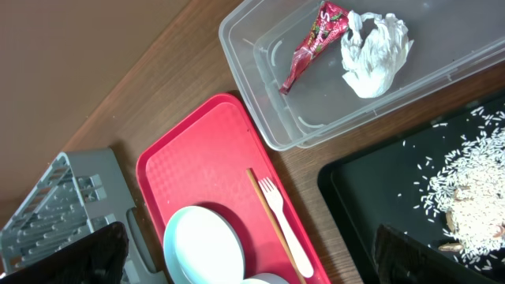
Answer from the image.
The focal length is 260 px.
Estimate the gripper-frame move that brings the fingertips to the white napkin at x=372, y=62. In mm, please. Digits only. Positive means right and down and forward.
Answer: 142, -31, 239
How far ahead of your fingertips is the red tray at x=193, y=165, counting only the way the gripper faces, in mm? Digits only.
Answer: 351
Check whether the large round white plate at x=202, y=248 sits less than 180 mm away from the jaw tips. (Y/N)
Answer: N.
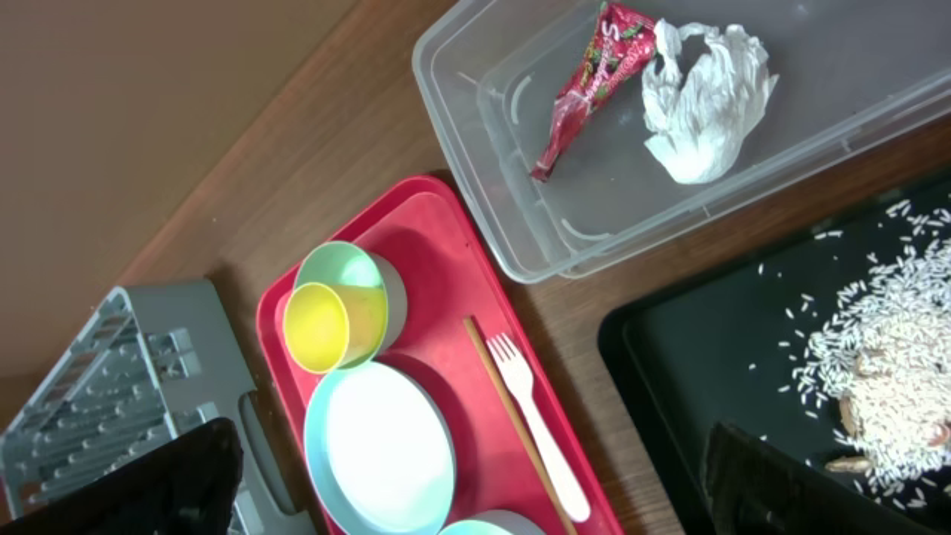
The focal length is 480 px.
Estimate the gripper-frame move that brings the fingertips to the large round white plate at x=378, y=443. In mm, please. Digits only. Use signs: + is right and down and forward.
Answer: -94, 288, 290
How far ahead of your fingertips is the red tray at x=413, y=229, counting only the way the gripper faces, in mm? Digits only.
Answer: 356
Check whether the red wrapper sits less than 600 mm away from the jaw tips. (Y/N)
Answer: Y.
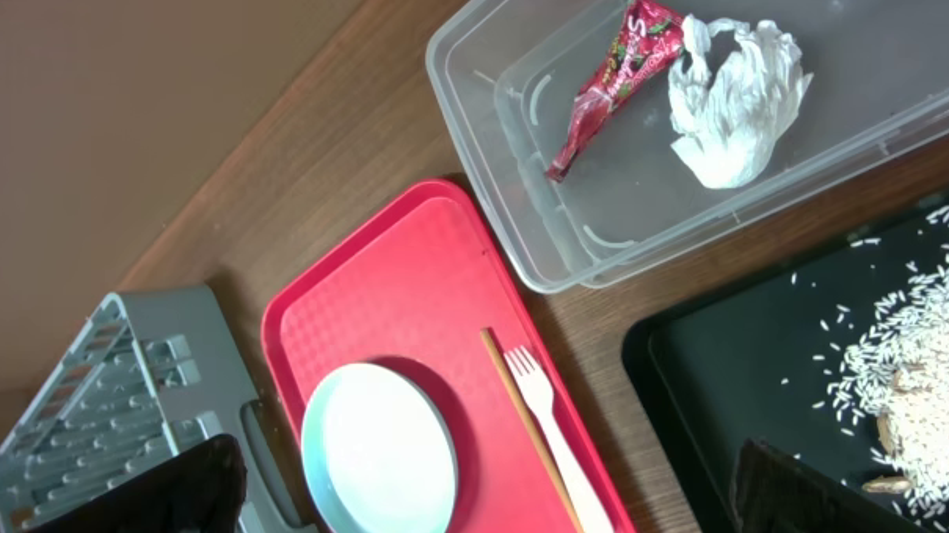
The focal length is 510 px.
Estimate the gripper-frame move that brings the fingertips to the plate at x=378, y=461. In mm, please. Digits only. Positive means right and down and forward.
Answer: -107, 296, 298
How far ahead of your fingertips is the fork, counting only the way the gripper faces, in mm? Digits only.
Answer: 266
Check whether the red wrapper sits less than 600 mm away from the jaw tips. (Y/N)
Answer: Y.
